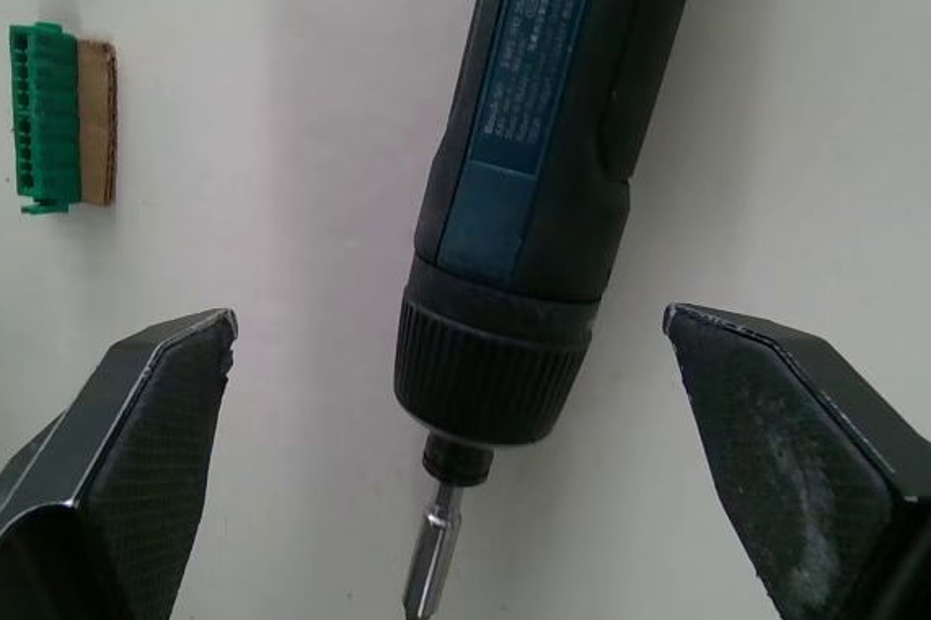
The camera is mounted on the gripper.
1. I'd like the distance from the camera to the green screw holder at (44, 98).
17.1 centimeters
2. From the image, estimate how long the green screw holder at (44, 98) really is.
5.1 centimeters
